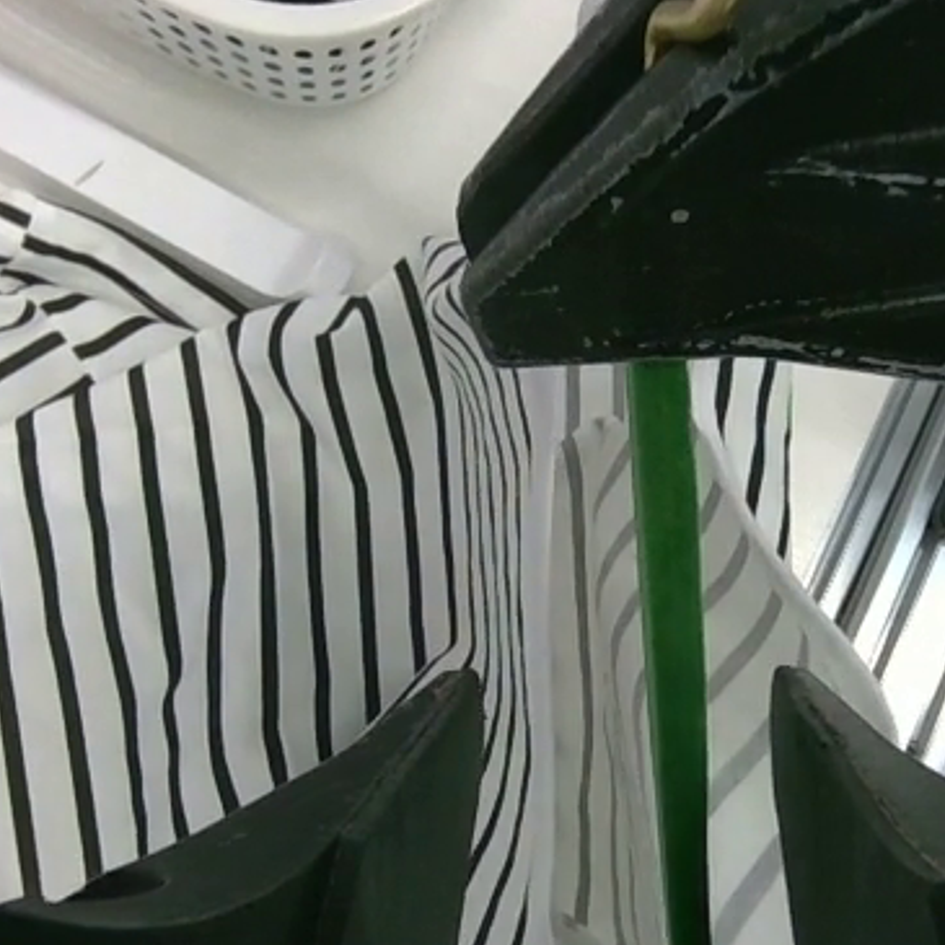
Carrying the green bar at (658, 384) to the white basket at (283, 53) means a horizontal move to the left in the frame.
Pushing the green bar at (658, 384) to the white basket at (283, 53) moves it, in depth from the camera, farther
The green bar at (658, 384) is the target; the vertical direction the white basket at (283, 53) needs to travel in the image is down.
